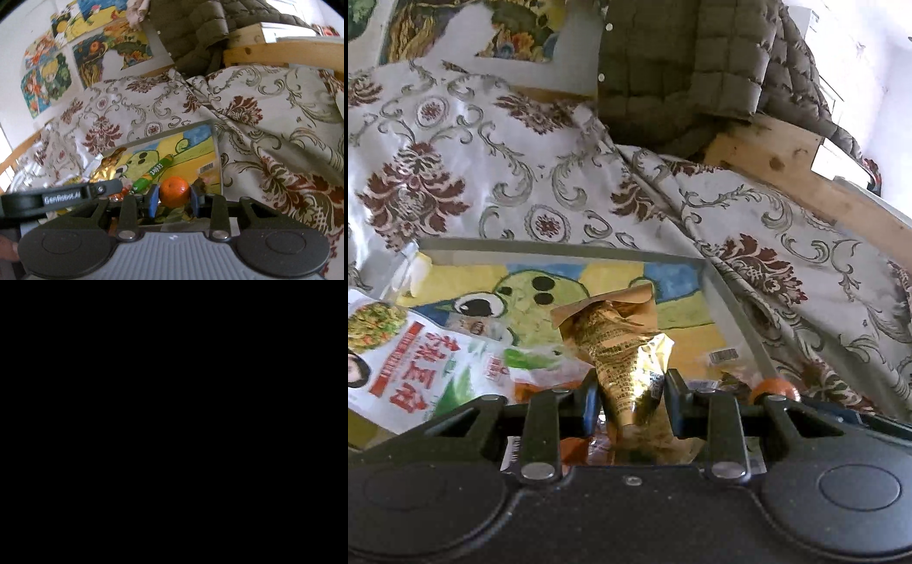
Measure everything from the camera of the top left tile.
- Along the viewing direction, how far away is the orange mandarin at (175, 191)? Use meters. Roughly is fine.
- 0.13 m
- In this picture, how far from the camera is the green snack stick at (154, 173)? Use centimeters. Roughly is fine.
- 26 cm
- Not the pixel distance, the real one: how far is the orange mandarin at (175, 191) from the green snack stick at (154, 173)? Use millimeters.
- 136 mm
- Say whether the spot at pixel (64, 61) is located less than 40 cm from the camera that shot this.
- no
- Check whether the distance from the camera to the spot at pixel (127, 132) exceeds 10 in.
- yes
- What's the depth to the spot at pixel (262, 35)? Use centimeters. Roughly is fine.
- 32 cm
